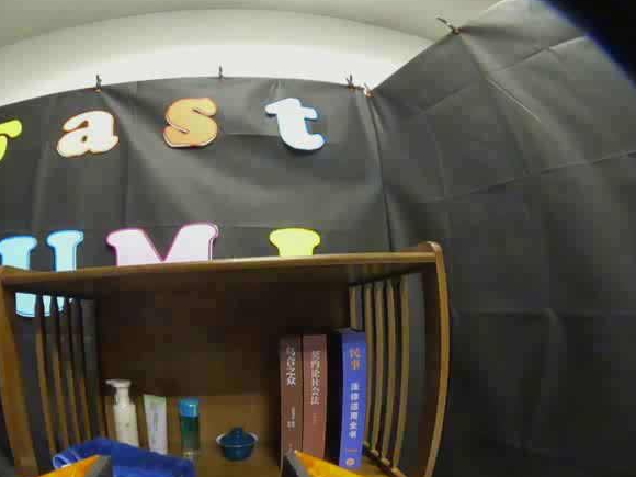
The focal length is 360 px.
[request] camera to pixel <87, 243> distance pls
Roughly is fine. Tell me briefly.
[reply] The estimated depth of pixel <87, 243> from the camera is 93 centimetres.
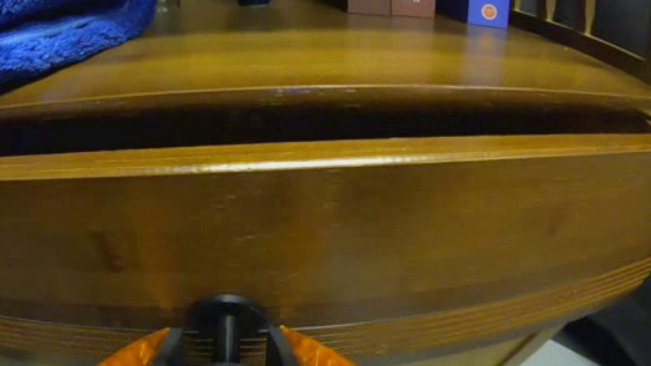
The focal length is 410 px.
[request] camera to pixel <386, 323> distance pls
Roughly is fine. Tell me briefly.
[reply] The estimated depth of pixel <386, 323> from the camera is 14 centimetres.
